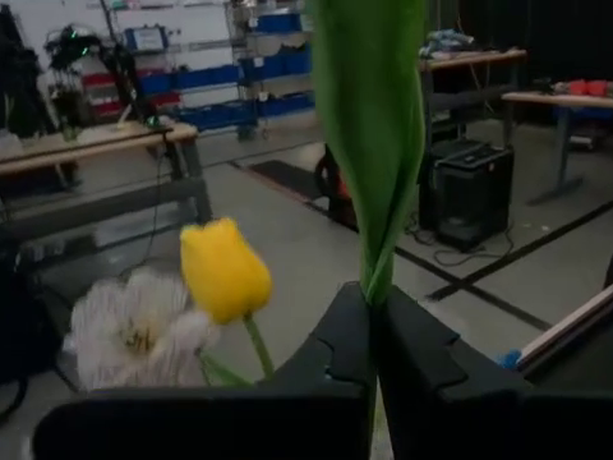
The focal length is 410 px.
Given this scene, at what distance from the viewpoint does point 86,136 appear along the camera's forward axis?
2.353 m

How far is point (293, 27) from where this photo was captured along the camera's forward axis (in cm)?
515.4

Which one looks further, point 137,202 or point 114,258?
point 114,258

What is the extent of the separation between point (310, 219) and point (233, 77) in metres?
2.570

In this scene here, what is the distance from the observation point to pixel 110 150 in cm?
215.3

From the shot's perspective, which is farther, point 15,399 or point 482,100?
point 482,100

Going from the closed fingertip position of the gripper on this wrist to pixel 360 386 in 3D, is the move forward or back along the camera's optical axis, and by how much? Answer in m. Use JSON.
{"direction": "back", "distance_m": 0.049}

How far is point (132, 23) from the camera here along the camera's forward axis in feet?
13.773

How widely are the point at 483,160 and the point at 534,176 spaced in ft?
4.796

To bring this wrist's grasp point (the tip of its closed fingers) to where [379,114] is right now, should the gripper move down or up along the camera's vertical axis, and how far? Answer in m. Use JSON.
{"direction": "up", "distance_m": 0.042}

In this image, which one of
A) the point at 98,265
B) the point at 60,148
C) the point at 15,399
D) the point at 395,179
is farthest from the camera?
the point at 98,265

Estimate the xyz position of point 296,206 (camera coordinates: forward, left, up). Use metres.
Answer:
(3.469, 0.071, 0.196)

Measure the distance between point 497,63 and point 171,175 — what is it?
307.4 cm

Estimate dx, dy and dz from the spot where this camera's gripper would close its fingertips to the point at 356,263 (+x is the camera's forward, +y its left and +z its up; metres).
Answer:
(2.401, -0.294, -0.187)

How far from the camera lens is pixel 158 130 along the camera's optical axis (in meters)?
2.314

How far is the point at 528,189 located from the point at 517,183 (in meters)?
0.181

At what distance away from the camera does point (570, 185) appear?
321.5 centimetres

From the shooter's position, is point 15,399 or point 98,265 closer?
point 15,399

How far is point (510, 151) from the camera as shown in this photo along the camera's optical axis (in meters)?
2.450

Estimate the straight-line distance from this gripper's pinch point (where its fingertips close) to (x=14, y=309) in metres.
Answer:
2.080

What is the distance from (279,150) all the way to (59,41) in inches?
121.94

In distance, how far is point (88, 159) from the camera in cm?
212.3

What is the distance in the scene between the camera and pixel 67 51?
7.018 ft

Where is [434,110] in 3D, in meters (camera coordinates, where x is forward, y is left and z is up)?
(3.588, -1.142, 1.058)

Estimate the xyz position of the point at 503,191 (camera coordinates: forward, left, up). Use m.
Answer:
(2.523, -1.252, 0.247)

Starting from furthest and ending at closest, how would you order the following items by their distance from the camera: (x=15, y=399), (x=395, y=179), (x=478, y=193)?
(x=478, y=193)
(x=15, y=399)
(x=395, y=179)

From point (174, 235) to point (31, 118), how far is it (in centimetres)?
106.9
